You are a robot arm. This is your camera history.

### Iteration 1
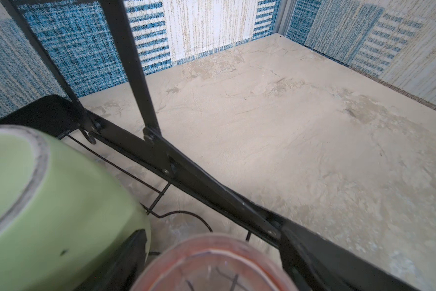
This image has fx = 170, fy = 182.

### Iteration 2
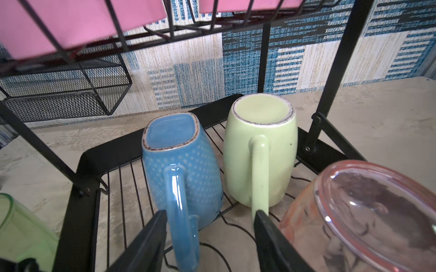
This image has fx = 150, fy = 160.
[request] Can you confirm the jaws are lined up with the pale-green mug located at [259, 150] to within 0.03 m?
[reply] No.
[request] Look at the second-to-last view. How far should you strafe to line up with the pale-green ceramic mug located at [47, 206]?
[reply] Left: 0.056 m.
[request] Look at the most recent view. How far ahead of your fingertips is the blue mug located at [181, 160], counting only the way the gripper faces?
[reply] 0.035 m.
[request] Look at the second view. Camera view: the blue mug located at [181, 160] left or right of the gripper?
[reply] Left.
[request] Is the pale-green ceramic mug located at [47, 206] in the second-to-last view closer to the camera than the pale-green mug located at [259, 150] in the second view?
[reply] Yes.
